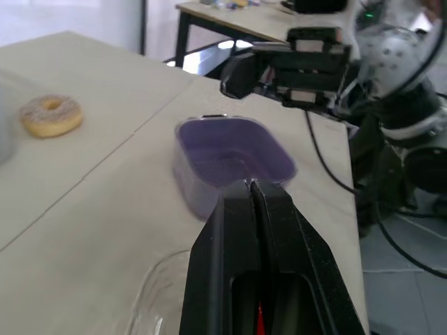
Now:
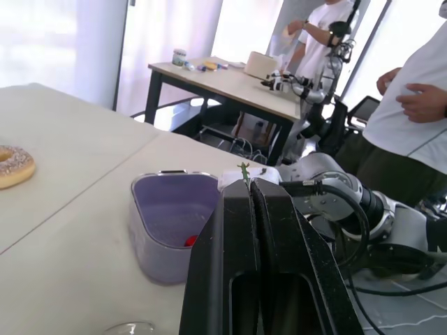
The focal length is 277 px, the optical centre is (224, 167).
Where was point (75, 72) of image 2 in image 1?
[103, 16]
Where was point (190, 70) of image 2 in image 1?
[219, 8]
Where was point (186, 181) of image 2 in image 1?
[227, 125]
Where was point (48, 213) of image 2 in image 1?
[100, 157]
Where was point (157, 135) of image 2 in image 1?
[192, 81]
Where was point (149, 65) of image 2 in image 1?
[176, 6]
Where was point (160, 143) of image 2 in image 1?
[195, 88]
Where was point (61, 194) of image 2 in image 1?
[108, 140]
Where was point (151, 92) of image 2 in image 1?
[179, 35]
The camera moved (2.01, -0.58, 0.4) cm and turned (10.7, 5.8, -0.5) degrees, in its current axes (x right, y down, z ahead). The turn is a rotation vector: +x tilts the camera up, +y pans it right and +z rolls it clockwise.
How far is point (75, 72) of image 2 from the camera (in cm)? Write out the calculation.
In image 1: (103, 16)
Lens distortion: small
With the camera's turn undone = (103, 16) rotated by (-10.7, -5.8, 0.5) degrees = (81, 71)
Shift in x = 81 - 75 = 6 px, too small to triangulate
Depth by eye: about 101.7 cm
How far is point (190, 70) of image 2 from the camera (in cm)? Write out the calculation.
In image 1: (219, 8)
Lens distortion: small
With the camera's turn undone = (219, 8) rotated by (-10.7, -5.8, 0.5) degrees = (193, 70)
Shift in x = 193 - 190 = 3 px, too small to triangulate
Depth by eye: about 147.1 cm
